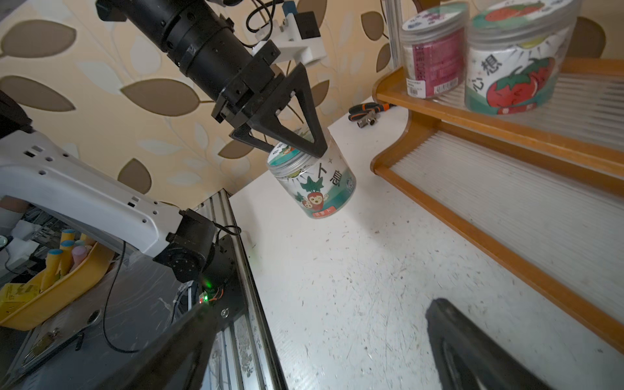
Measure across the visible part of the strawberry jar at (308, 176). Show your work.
Real span ≈ 7.9 cm
Edge pixels: (286, 191), (342, 155)
Apparent span = √((342 − 286)² + (191 − 155)²) = 67 px
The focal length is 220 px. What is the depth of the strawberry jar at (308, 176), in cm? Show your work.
Distance = focal length × real span / apparent span = 220 × 7.9 / 67 = 25.9 cm
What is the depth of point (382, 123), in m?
0.593
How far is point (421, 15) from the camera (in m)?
0.288
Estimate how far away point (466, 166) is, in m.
0.400
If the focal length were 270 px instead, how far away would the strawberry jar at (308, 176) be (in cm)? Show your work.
Distance = focal length × real span / apparent span = 270 × 7.9 / 67 = 31.8 cm
